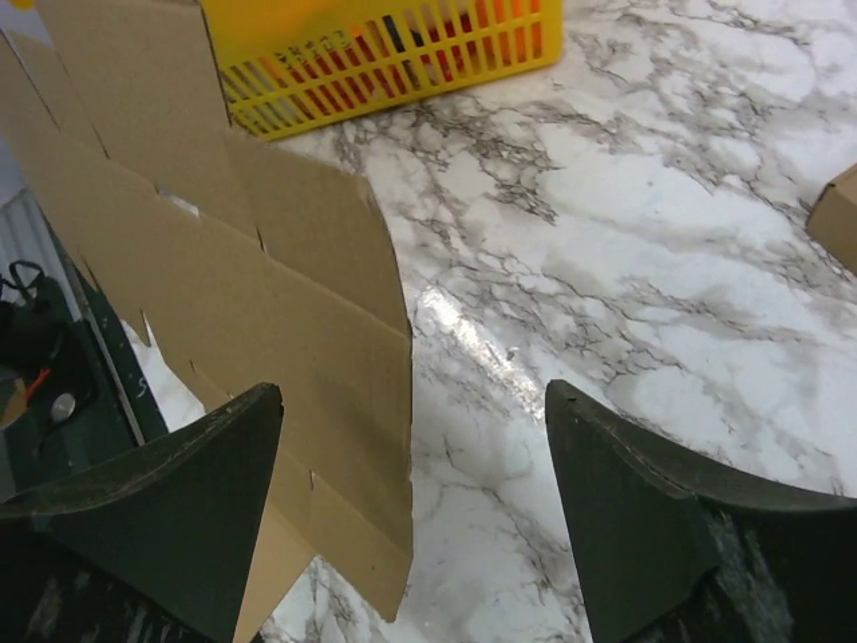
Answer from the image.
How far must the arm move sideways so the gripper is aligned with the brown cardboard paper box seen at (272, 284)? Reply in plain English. Lining my fingers up with the brown cardboard paper box seen at (272, 284) takes a sideways move of 4.1 centimeters left.
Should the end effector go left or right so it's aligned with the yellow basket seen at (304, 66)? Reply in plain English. Horizontally, the yellow basket seen at (304, 66) is offset from the gripper to the left.
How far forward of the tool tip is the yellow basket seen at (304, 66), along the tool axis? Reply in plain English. In the pointing direction, the distance still to close between the jaws and the yellow basket seen at (304, 66) is 41.4 centimeters.
